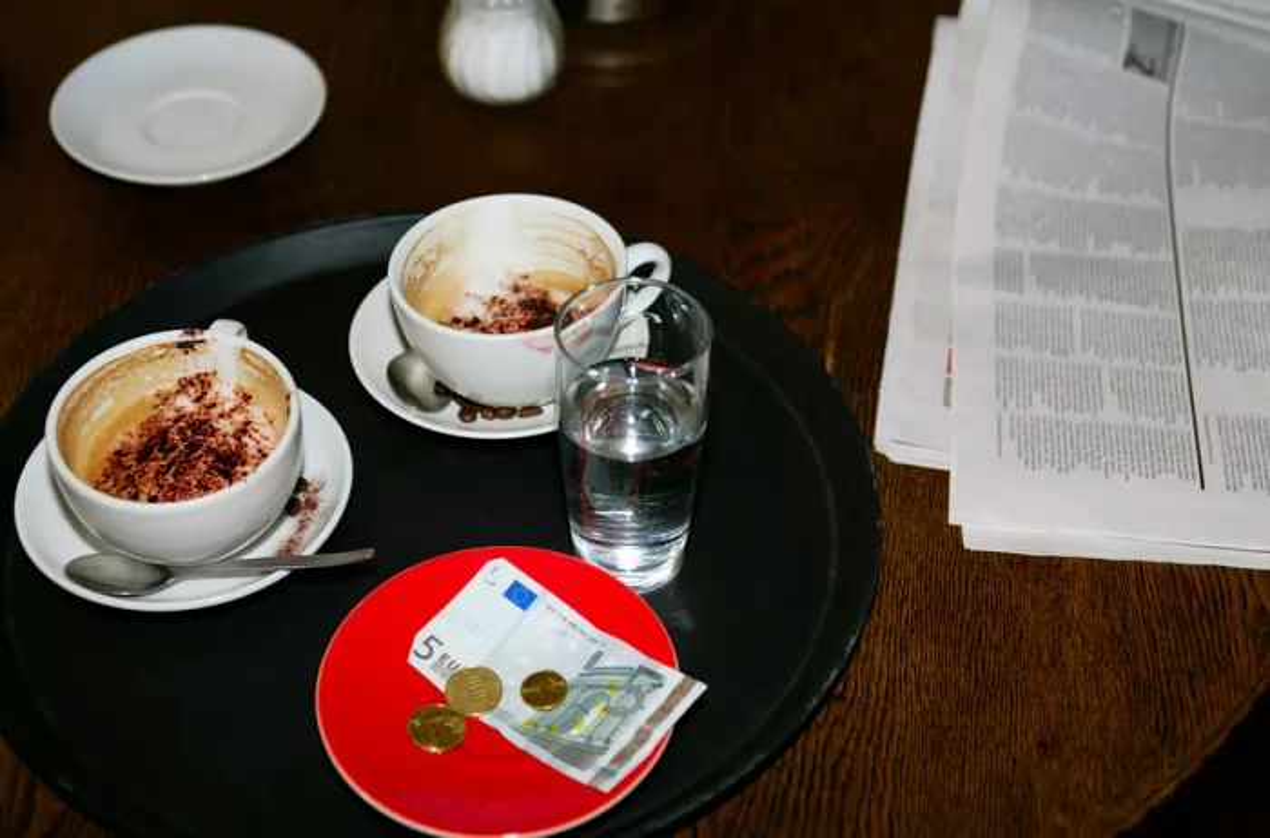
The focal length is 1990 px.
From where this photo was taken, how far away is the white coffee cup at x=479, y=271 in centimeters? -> 90.2 cm
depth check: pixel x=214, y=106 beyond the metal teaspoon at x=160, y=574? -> yes
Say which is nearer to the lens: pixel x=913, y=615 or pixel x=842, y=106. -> pixel x=913, y=615
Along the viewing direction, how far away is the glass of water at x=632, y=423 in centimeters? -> 83.3 cm
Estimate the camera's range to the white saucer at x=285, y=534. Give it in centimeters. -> 80.7 cm
